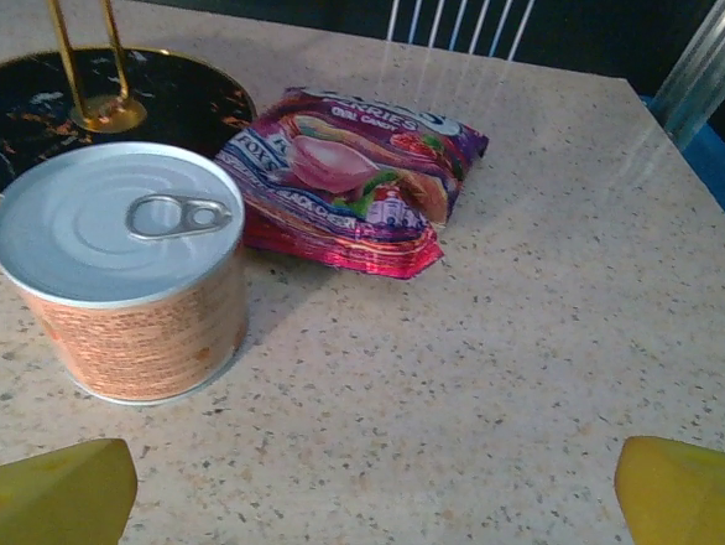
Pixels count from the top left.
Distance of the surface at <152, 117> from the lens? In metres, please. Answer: 0.261
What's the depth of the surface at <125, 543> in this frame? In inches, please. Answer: 5.8
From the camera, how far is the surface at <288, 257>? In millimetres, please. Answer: 238
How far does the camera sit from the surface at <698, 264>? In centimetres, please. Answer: 28.7
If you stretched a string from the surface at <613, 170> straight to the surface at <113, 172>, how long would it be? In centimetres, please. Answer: 31.7
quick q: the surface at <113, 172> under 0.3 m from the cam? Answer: Yep
